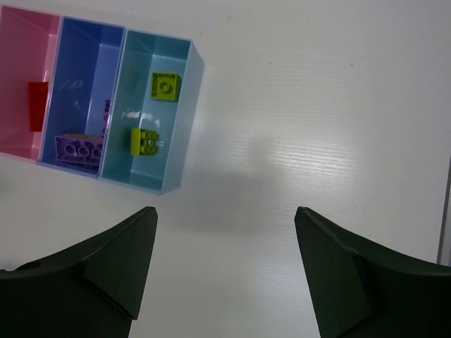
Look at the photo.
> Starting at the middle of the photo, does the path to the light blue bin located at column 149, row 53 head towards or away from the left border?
Towards.
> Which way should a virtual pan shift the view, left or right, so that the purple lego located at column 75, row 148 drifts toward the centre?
Left.
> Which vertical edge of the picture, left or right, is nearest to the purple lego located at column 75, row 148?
Left.
